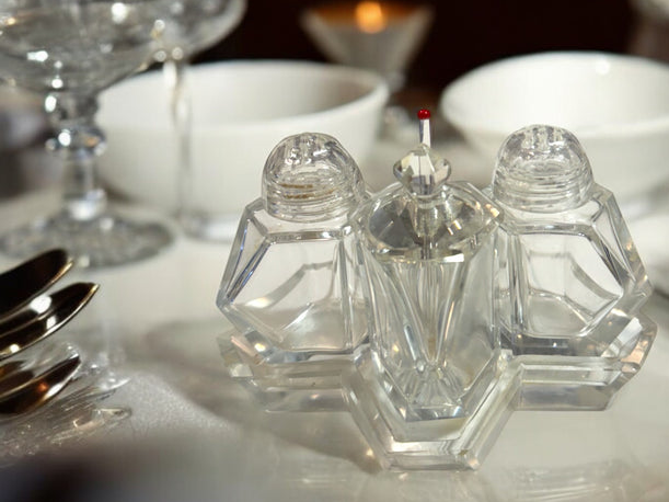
**Question:** Looking at this photo, what's the depth of the small white bowl seen at x=231, y=128? Roughly is fine. Answer in a sentence.
**Answer:** The z-distance from the camera to the small white bowl seen at x=231, y=128 is 31 in.

**Question:** camera to the crystal mustard pot seen at x=429, y=317 distance pls
Roughly is fine. Answer in a sentence.
**Answer:** The crystal mustard pot seen at x=429, y=317 is at a depth of 25 in.

**Question:** Can you tell how far the glass stem seen at x=180, y=129 is from the camera? Roughly is fine. Answer in a sentence.
**Answer:** Seen from the camera, the glass stem seen at x=180, y=129 lies at a depth of 32 in.

**Question:** Which lies at the greater depth: the point at x=591, y=87 or the point at x=166, y=337? Answer in a sentence.
**Answer:** In this photo, of the point at x=591, y=87 and the point at x=166, y=337, the more distant one is the point at x=591, y=87.

**Question:** How far from the camera would you say the point at x=203, y=260 is? Roughly is fine. Answer in a sentence.
**Answer:** Seen from the camera, the point at x=203, y=260 lies at a depth of 31 in.

